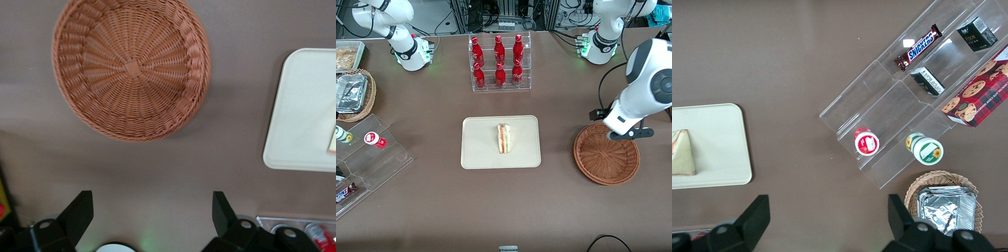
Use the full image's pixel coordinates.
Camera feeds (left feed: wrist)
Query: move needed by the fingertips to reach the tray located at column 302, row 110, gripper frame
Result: right: 29.8 cm, then up: 4.7 cm, then forward: 28.0 cm
